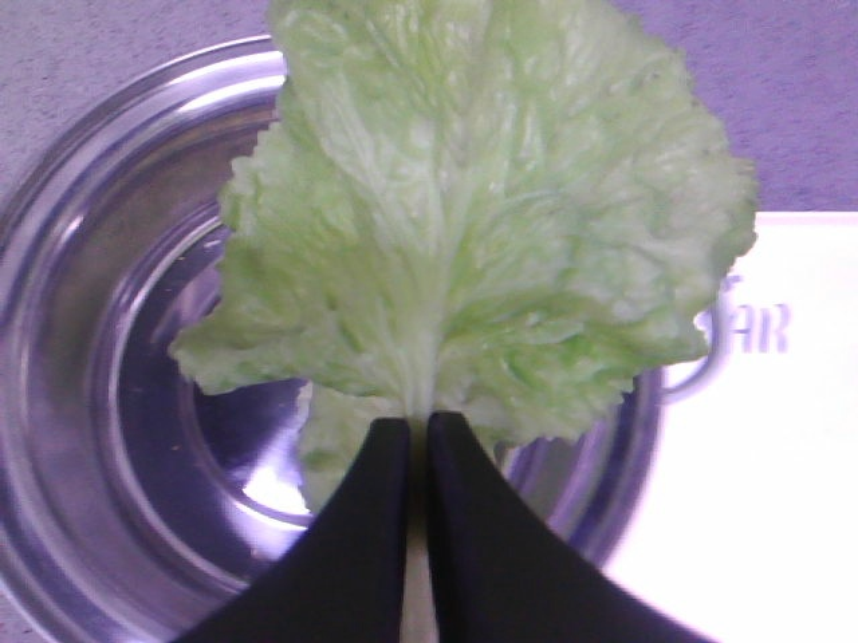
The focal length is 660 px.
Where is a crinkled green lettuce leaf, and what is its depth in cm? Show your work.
Position in the image: (469, 216)
Opposite edges: (223, 255), (742, 255)
Span in the image = 742 − 223 = 519 px
Actual span ≈ 10.9 cm
Depth = focal length × actual span ÷ span in the image = 660 × 10.9 ÷ 519 = 13.9 cm
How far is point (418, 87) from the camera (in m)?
0.13
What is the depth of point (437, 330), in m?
0.12
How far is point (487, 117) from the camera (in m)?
0.13
